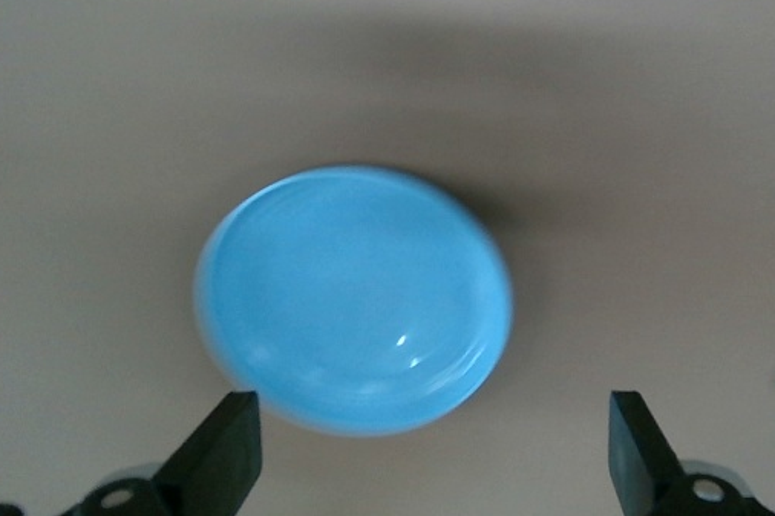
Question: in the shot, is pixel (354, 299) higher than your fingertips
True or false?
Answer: True.

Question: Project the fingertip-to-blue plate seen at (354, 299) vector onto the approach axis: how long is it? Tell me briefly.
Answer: Estimated 0.233 m.

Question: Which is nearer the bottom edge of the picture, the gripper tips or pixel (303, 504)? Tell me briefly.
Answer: Pixel (303, 504) is closer to the bottom edge than the gripper tips.

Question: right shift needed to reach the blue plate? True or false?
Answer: False.

